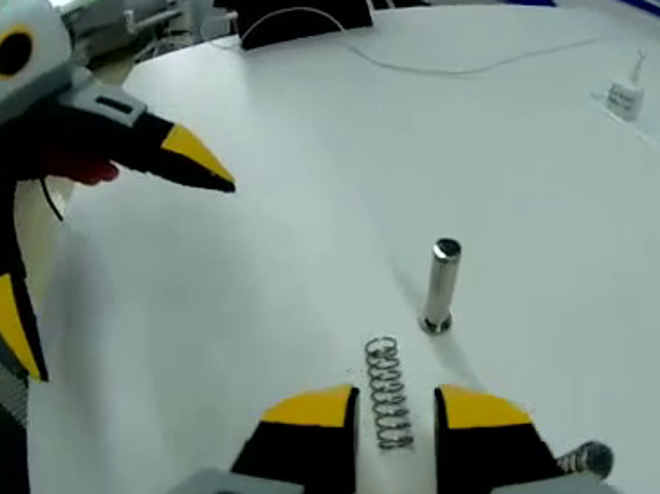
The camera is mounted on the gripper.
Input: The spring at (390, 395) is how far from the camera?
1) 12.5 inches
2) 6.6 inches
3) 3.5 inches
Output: 2) 6.6 inches
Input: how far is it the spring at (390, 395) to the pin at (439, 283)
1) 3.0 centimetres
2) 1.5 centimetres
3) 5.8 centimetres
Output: 3) 5.8 centimetres
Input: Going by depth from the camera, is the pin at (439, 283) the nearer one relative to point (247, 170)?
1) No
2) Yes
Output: 2) Yes
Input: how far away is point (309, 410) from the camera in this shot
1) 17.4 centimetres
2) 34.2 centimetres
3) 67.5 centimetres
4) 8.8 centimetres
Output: 4) 8.8 centimetres
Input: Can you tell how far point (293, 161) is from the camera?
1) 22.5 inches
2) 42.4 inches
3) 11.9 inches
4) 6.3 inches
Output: 3) 11.9 inches
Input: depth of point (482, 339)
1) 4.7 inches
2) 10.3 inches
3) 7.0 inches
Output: 3) 7.0 inches
